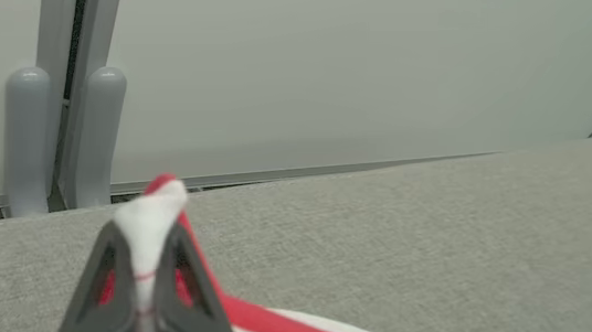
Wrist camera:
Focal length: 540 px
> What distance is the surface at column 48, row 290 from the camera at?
0.164 m
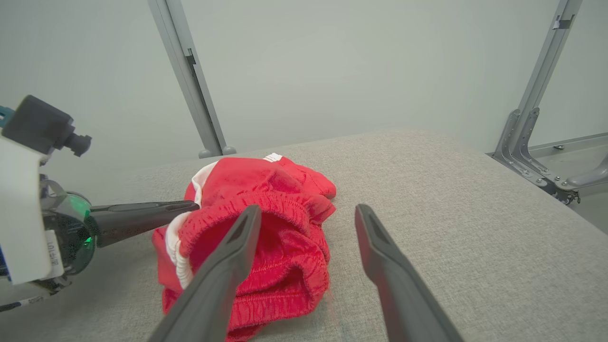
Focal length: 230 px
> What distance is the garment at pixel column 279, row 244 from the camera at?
0.147 m
